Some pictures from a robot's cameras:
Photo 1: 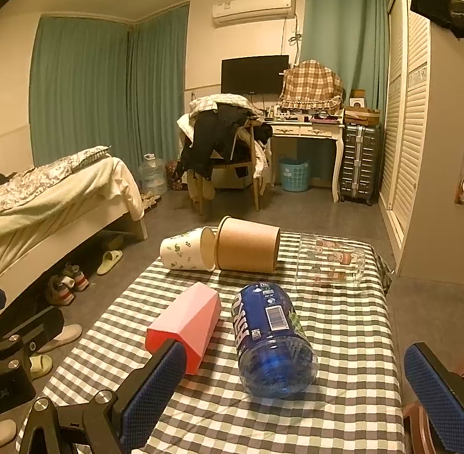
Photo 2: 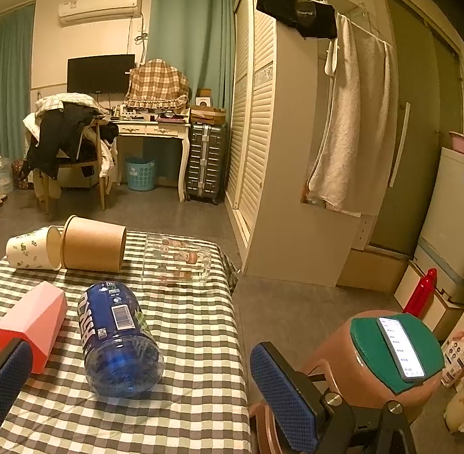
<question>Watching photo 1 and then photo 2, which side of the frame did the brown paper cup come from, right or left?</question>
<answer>right</answer>
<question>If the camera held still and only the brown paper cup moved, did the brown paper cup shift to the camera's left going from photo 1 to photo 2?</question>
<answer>yes</answer>
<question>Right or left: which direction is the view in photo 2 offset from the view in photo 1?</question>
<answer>right</answer>
